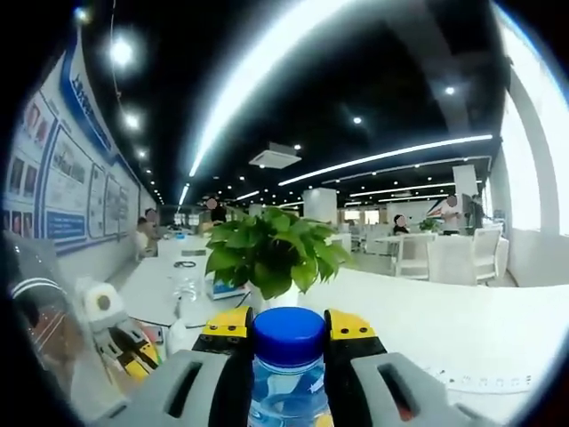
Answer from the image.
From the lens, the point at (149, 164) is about 360.1 cm away.
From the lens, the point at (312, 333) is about 7.9 cm away.
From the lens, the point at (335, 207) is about 533.1 cm away.
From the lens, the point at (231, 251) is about 37.5 cm away.
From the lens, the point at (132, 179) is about 362.4 cm away.
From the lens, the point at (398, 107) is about 226.6 cm away.
